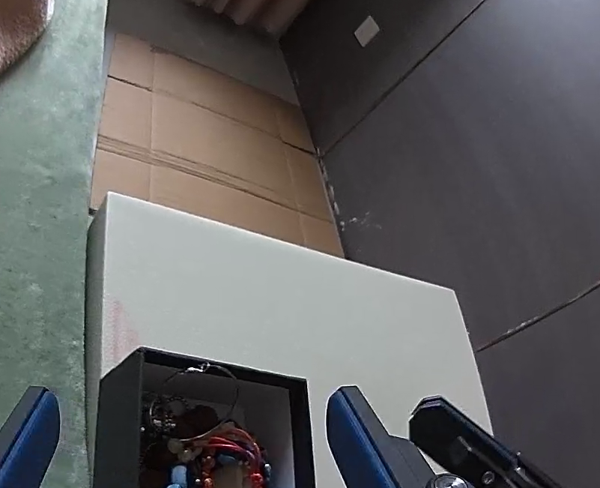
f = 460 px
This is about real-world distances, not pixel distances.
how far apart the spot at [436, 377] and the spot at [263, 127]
104.8 cm
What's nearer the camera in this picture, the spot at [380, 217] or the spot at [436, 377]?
The spot at [436, 377]
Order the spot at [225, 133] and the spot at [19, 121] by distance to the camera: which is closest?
The spot at [19, 121]
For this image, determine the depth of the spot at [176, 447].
21.0 cm
